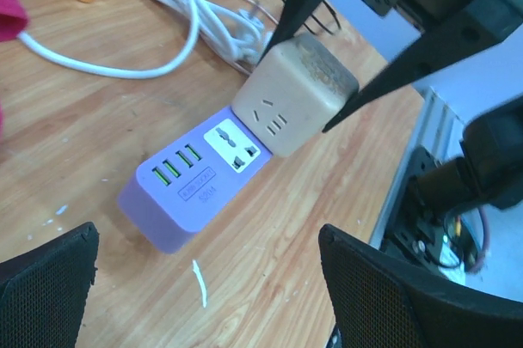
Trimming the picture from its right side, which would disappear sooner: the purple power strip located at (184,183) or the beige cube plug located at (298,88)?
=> the beige cube plug
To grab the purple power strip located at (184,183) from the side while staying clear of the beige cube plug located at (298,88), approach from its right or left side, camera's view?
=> left
